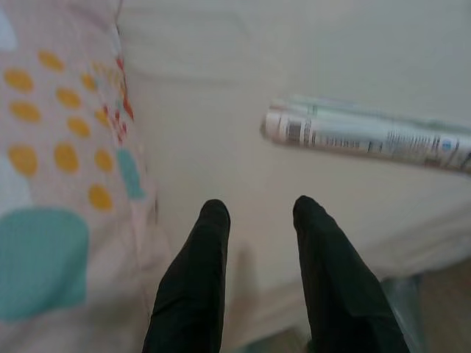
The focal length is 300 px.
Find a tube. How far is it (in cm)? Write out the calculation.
Position in the image: (368, 134)
Endpoints: (364, 157), (372, 111)
Apparent size = sqrt((372 - 364)**2 + (157 - 111)**2) = 47 px
Physical size ~ 3.4 cm
Distance = focal length * physical size / apparent size = 300 * 3.4 / 47 = 21.7 cm
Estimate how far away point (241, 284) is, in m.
0.20
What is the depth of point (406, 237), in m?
0.19
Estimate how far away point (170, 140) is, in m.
0.25
